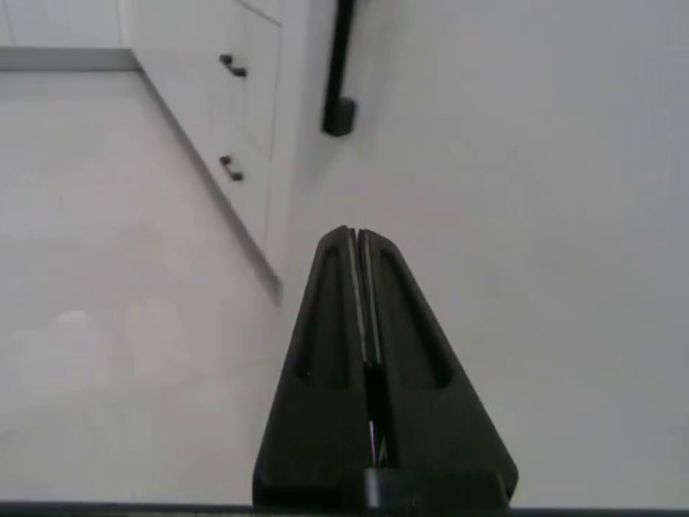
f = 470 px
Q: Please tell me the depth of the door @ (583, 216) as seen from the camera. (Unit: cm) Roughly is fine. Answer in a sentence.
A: The camera sees the door @ (583, 216) at a depth of 32 centimeters.
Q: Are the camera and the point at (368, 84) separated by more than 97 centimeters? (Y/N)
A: N
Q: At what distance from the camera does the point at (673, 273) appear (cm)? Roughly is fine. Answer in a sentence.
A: From where the picture was taken, the point at (673, 273) is about 28 centimeters away.
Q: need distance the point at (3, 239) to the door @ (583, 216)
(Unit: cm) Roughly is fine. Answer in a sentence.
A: Going straight from the point at (3, 239) to the door @ (583, 216) covers 123 centimeters.
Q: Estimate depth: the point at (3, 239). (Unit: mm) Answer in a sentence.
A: The camera sees the point at (3, 239) at a depth of 1072 millimeters.
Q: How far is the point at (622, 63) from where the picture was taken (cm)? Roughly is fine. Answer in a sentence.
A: The point at (622, 63) has a depth from the camera of 29 centimeters.
